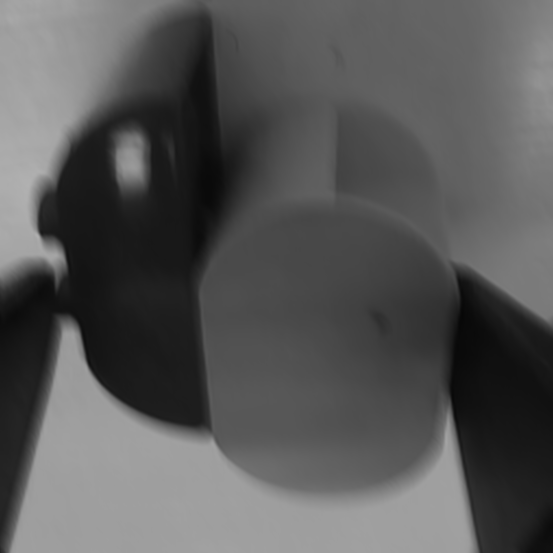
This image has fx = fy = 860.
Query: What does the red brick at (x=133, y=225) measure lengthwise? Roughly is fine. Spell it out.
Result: fifty-nine millimetres
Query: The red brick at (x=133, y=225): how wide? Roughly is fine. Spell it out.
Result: twenty-five millimetres
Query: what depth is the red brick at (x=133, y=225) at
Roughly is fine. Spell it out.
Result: one hundred twenty-one millimetres
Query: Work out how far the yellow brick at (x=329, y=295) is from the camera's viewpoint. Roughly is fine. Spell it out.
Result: one hundred twenty-two millimetres
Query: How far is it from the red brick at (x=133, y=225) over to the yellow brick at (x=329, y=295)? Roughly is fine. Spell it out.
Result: twenty-nine millimetres
